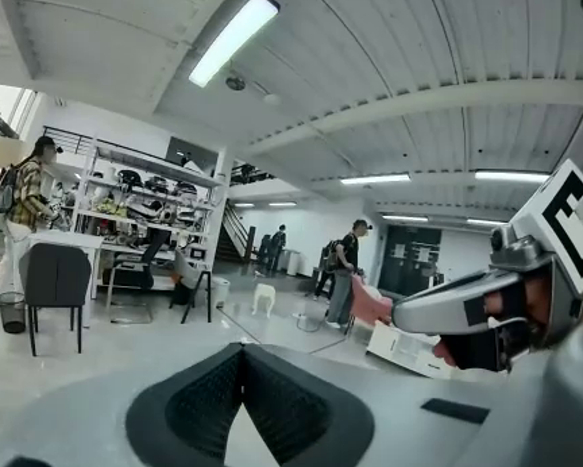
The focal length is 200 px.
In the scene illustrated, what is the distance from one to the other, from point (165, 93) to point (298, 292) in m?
5.097

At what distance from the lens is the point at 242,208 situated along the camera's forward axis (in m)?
6.101

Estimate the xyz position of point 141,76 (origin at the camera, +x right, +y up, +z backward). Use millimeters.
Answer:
(-1799, 2120, -1795)

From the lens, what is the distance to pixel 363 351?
2.376m

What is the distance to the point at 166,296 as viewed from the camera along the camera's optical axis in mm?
2516

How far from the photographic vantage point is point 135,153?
1.966m

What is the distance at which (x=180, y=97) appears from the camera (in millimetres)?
2342

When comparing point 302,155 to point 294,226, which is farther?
point 294,226

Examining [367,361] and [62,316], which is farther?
[367,361]

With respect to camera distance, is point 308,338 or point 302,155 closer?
point 308,338

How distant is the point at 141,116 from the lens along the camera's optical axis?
2.356 meters

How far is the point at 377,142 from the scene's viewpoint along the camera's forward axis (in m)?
3.071

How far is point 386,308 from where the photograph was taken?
8.795ft

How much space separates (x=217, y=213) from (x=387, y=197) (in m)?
4.500

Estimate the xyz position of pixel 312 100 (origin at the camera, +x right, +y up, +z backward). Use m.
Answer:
(0.329, 1.684, -2.406)

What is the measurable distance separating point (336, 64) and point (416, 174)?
2.794m

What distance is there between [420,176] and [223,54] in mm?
3822

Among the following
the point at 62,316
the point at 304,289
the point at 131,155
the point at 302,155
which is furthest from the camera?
the point at 304,289

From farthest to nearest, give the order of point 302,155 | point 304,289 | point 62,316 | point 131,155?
1. point 304,289
2. point 302,155
3. point 131,155
4. point 62,316

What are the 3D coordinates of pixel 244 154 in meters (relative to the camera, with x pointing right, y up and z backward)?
(-0.861, 1.560, -3.777)

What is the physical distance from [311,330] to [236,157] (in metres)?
3.424

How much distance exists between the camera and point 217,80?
207.2 cm

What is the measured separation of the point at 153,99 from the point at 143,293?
9.256 ft
